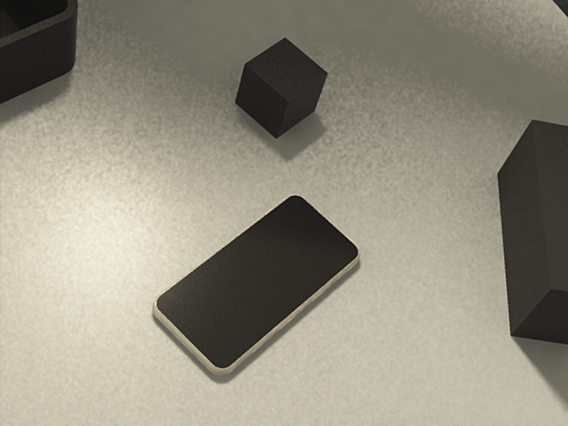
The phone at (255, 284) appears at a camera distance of 26.8 inches.
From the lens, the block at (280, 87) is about 29.0 inches away.
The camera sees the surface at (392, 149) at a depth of 30.9 inches.
